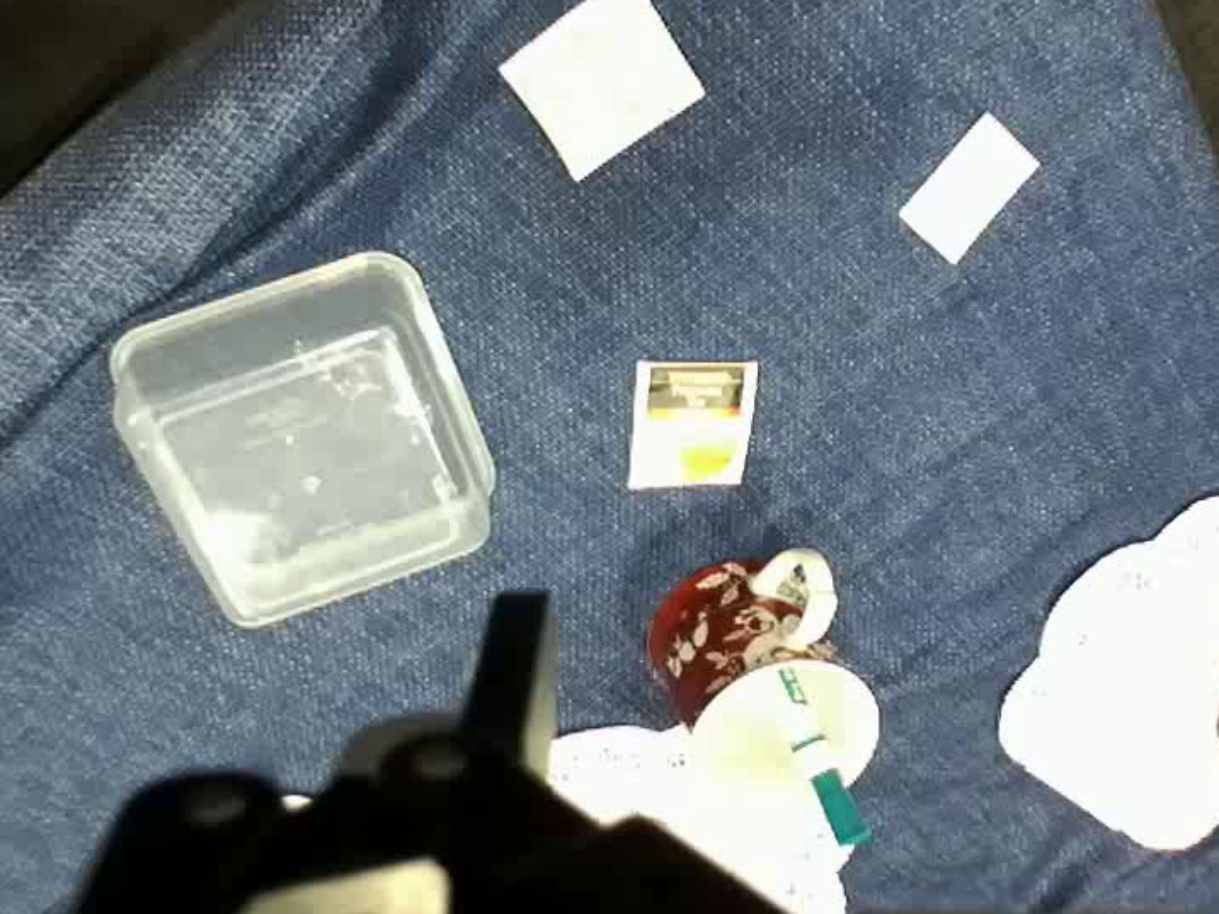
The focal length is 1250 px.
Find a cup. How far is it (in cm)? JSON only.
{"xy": [772, 705], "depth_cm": 60.1}
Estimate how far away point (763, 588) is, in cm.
60.0
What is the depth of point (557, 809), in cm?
10.8
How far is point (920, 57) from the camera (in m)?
0.53
